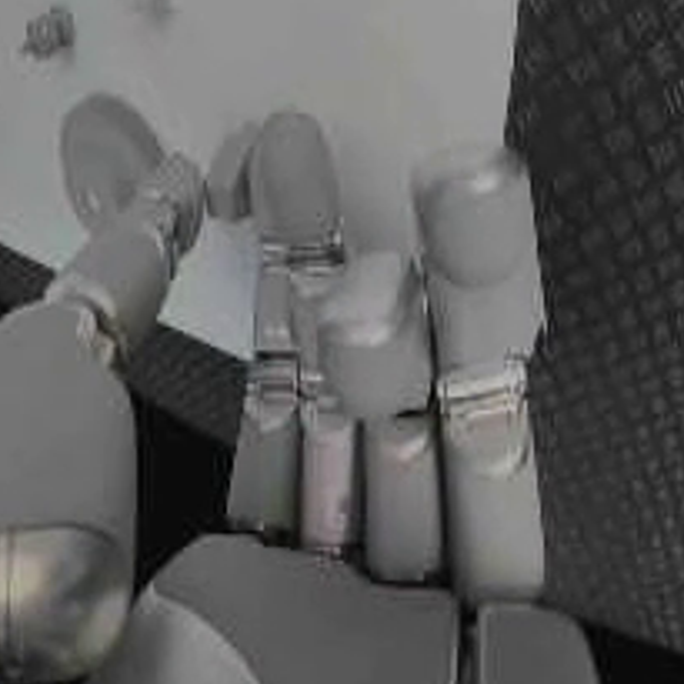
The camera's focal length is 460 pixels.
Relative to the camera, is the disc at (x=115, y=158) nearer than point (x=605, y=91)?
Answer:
No.
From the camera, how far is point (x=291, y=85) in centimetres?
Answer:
12.1
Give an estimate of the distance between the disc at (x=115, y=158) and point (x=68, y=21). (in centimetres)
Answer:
4.8
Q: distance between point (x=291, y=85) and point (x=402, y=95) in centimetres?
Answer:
3.2
